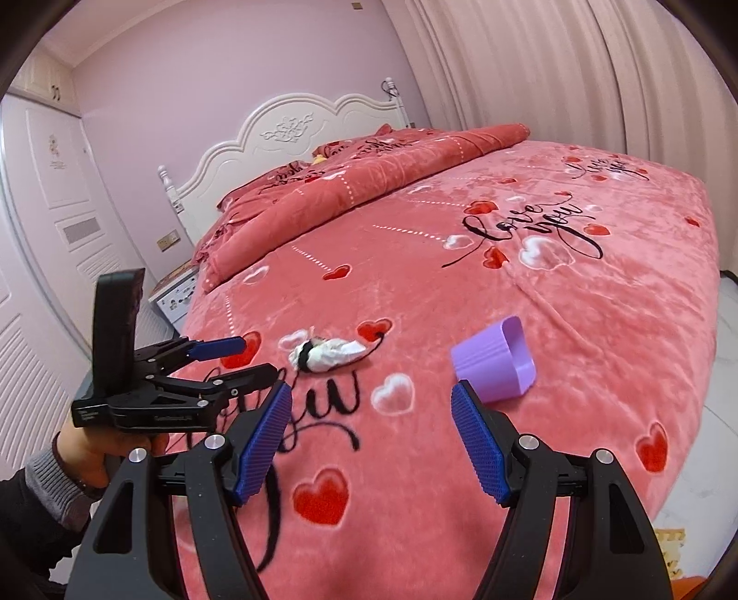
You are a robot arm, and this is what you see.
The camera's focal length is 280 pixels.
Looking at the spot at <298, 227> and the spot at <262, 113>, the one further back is the spot at <262, 113>.
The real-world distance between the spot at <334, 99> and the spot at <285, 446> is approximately 7.3 feet.
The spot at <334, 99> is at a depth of 5.5 feet.
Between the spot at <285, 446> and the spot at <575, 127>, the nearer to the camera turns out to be the spot at <285, 446>.
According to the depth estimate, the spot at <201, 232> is 5.5 feet from the camera.
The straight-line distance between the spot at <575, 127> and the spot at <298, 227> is 5.2 feet.
